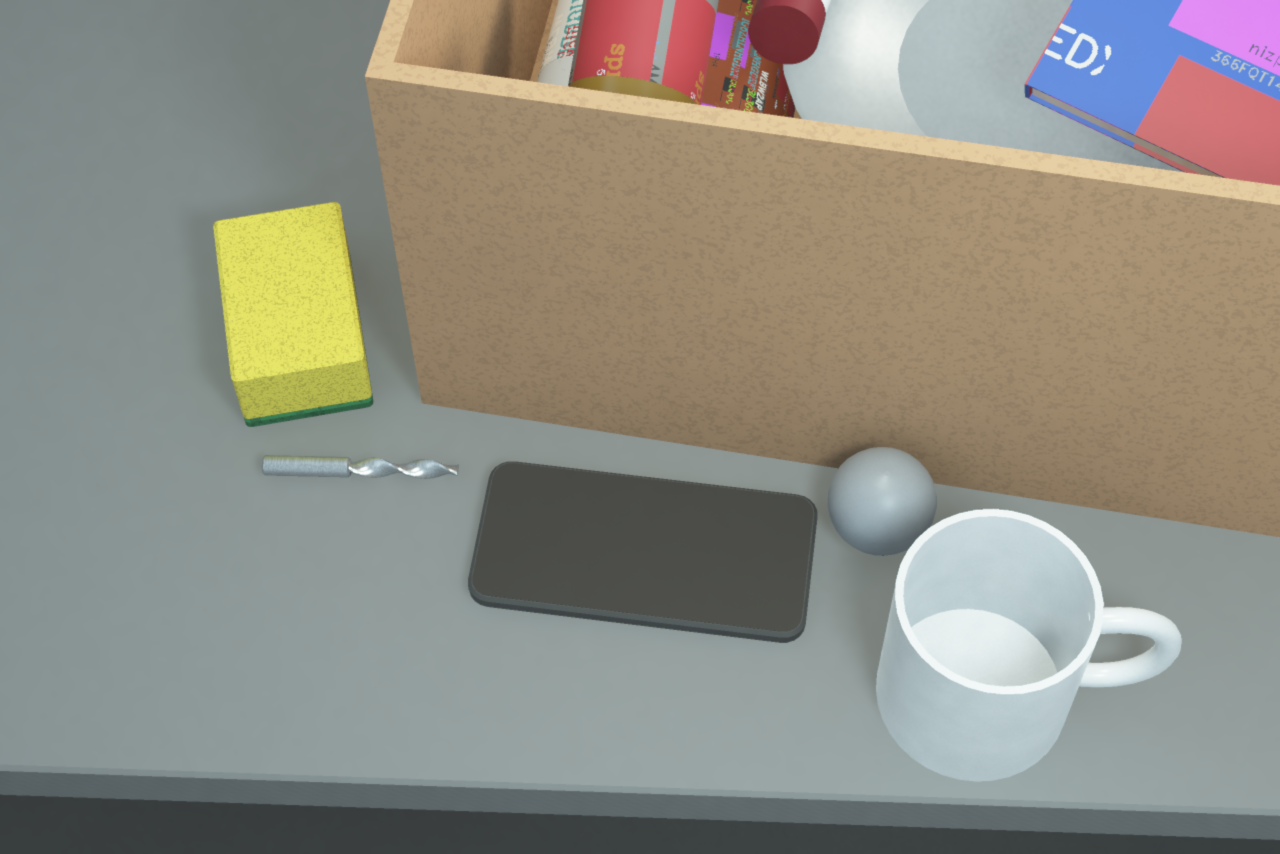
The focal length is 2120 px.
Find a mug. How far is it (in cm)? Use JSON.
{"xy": [1003, 633], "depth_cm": 88.8}
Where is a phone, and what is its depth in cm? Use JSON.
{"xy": [645, 551], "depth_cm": 90.5}
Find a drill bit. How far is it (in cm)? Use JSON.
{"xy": [349, 467], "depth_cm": 92.8}
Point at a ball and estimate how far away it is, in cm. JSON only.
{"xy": [881, 501], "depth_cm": 87.7}
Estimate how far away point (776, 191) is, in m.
0.780
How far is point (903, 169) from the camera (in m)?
0.756
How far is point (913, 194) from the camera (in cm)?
76.7
